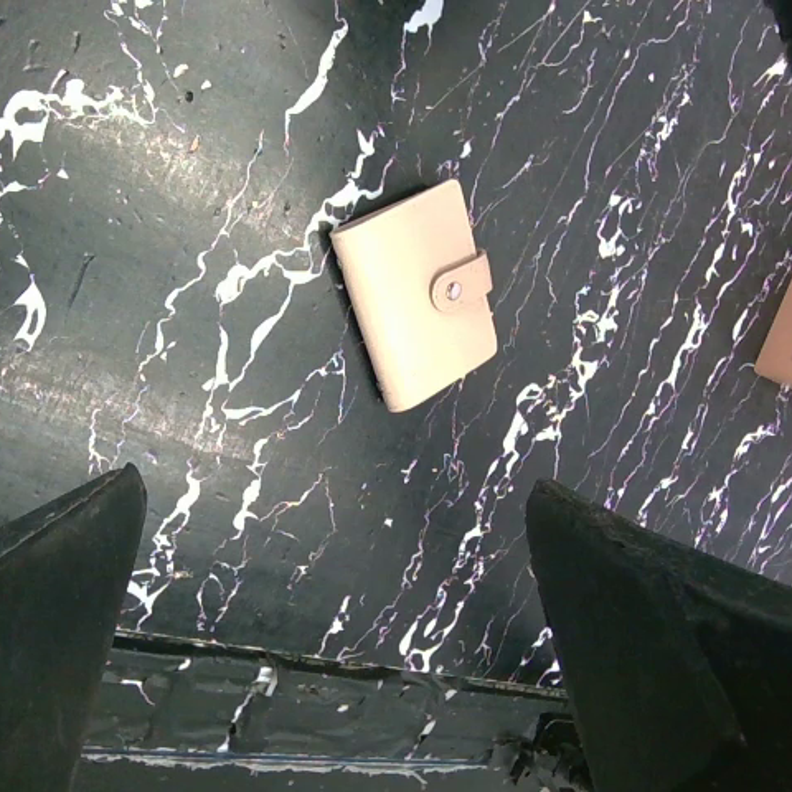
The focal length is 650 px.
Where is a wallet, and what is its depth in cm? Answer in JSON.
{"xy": [414, 294], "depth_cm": 33.5}
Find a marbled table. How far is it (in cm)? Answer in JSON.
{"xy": [70, 248], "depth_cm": 26.7}
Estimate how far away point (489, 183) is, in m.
0.36
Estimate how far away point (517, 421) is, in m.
0.42
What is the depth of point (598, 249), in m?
0.41
